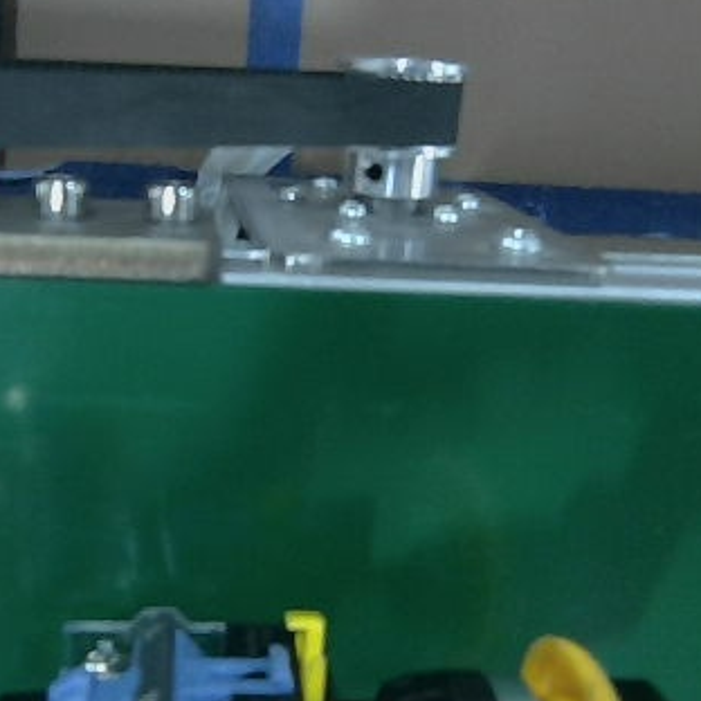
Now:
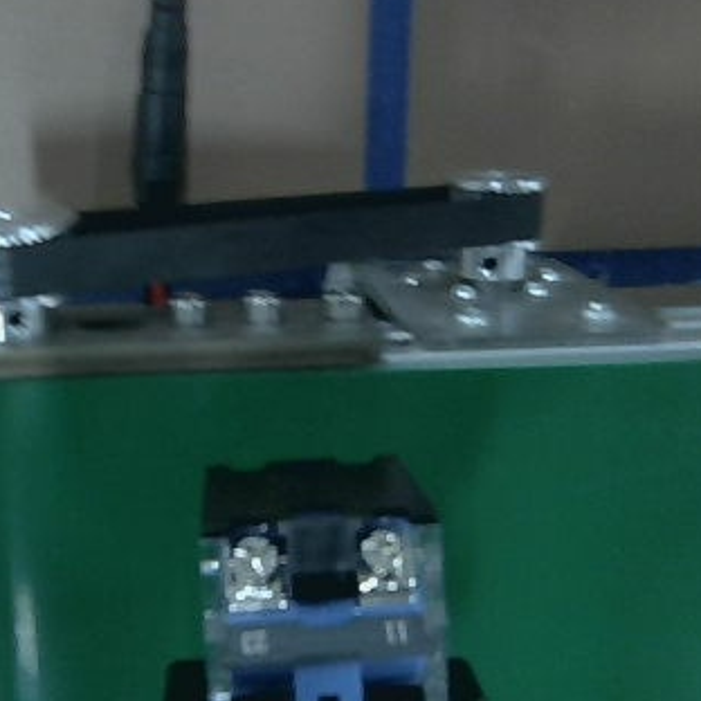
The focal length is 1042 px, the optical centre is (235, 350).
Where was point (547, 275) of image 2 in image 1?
[465, 203]
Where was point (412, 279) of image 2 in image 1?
[292, 194]
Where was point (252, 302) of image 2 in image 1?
[48, 188]
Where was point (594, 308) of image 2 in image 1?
[515, 236]
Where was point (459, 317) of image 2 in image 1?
[335, 235]
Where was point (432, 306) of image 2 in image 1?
[309, 225]
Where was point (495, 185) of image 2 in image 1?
[401, 65]
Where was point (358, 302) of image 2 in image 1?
[200, 205]
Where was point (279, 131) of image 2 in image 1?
out of view
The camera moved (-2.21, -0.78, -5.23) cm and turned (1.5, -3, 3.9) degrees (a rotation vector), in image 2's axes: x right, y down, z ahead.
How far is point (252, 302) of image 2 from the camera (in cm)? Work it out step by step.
Match in image 1: (48, 188)
Lens distortion: small
With the camera's turn undone = (48, 188) rotated by (-1.5, 3, -3.9) degrees = (95, 228)
Parallax in x = 95 - 252 = -157 px
Pixels from centre = 95 - 235 = -140 px
Depth = (focal length * move right - pixels from centre * move ahead) / parallax = (1042 * (-2.21) - (-140) * (-5.23)) / (-157) = (-2302.82 - 732.2) / (-157) = -3035.02 / (-157) = 19.3 cm
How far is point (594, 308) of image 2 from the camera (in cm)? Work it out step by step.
Match in image 1: (515, 236)
Lens distortion: small
With the camera's turn undone = (515, 236) rotated by (-1.5, 3, -3.9) degrees = (566, 241)
Parallax in y = 241 - 308 = -67 px
Pixels from centre = 241 - 350 = -109 px
Depth = (focal length * move down - pixels from centre * move ahead) / parallax = (1042 * (-0.78) - (-109) * (-5.23)) / (-67) = (-812.76 - 570.07) / (-67) = -1382.83 / (-67) = 20.6 cm
